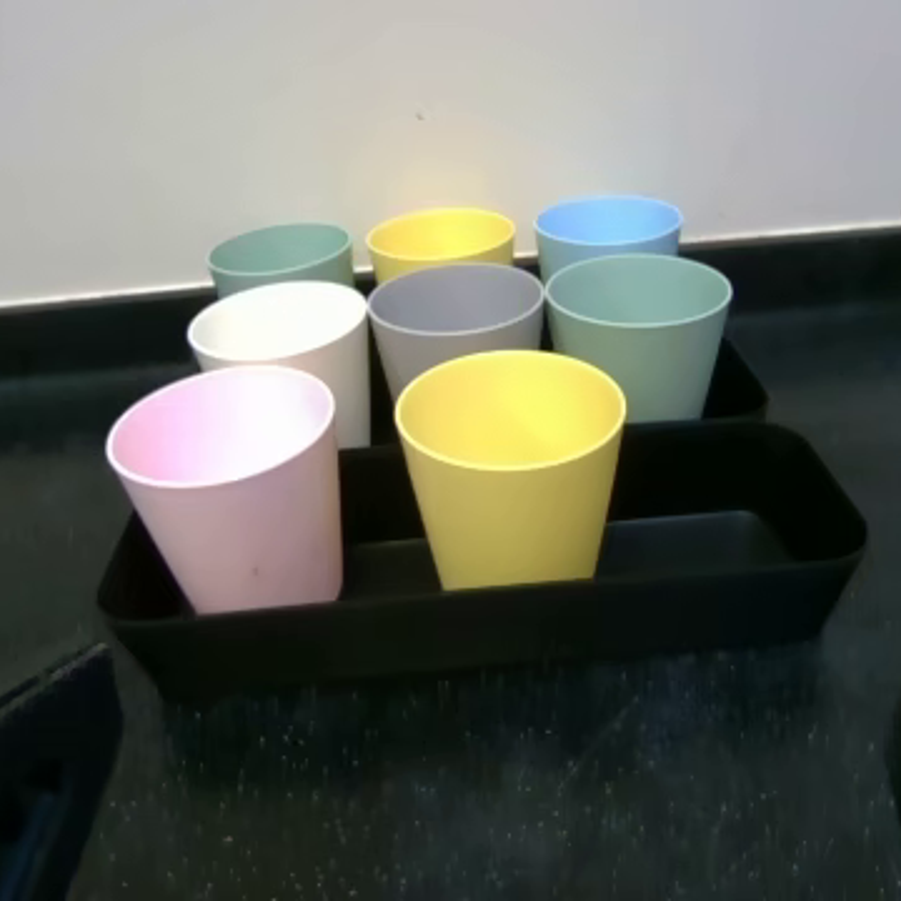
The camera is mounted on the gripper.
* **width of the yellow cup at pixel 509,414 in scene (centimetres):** 7.3
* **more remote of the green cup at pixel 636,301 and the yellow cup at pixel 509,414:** green cup
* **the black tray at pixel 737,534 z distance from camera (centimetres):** 36.4
